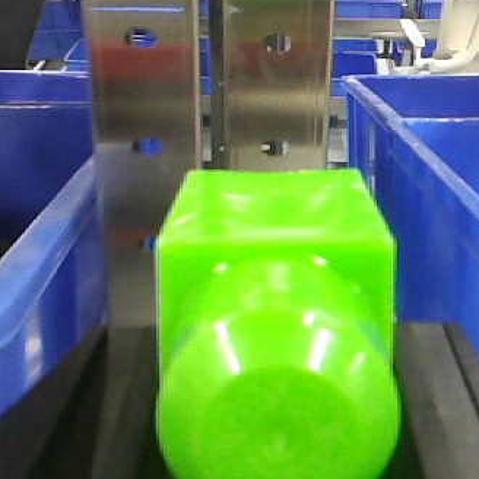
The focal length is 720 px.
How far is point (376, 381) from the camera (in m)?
0.088
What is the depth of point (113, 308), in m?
0.361
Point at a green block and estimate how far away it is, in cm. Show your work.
Pixel: (281, 400)
Opposite edges: (161, 359), (390, 359)
Size in the image = 390 - 161 = 229 px
Real size: about 2.9 cm
Distance from the camera = focal length * real size / size in the image = 720 * 2.9 / 229 = 9.1 cm
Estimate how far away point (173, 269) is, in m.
0.095
